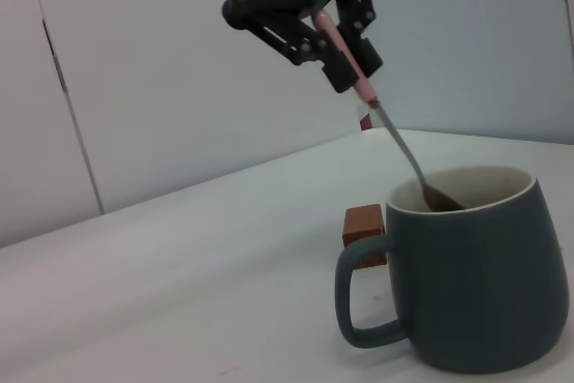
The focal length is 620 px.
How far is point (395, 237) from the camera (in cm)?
32.5
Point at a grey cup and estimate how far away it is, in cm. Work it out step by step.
Location: (479, 281)
Opposite edges: (336, 269), (564, 269)
Size in pixels = 564 - 336 = 228 px
True size ≈ 11.7 cm
Depth = focal length × true size / size in pixels = 620 × 11.7 / 228 = 31.8 cm
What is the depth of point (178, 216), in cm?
74.2
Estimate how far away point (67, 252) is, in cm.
69.2
